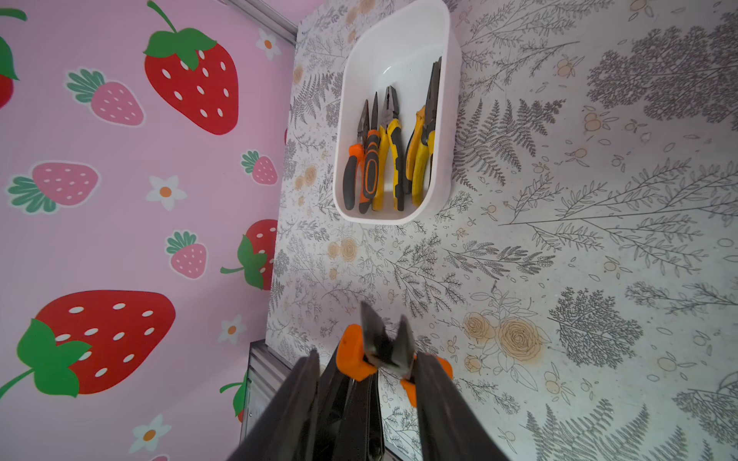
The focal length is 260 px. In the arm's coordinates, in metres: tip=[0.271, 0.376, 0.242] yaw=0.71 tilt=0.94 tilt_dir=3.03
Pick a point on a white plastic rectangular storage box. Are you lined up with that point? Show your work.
White plastic rectangular storage box: at (393, 56)
Spot straight below the gripper: (519, 310)
Gap right in the picture ≈ -0.133 m
Gap up in the picture ≈ 0.331 m
Picture right, in the arm's axes = (cos(yaw), sin(yaw)) = (cos(0.71), sin(0.71)) = (0.758, 0.652)
Picture up, in the arm's axes = (-sin(yaw), cos(yaw)) = (-0.652, 0.758)
Move = gap right · picture right + gap up · picture up = -0.133 · (0.758, 0.652) + 0.331 · (-0.652, 0.758) = (-0.317, 0.164) m
Goal = tip + move = (0.271, 0.376) + (-0.317, 0.164) = (-0.046, 0.540) m
Length of the move = √((-0.317)² + 0.164²) = 0.357 m
Lined up (within 0.02 m)? 0.357 ≥ 0.02, so no
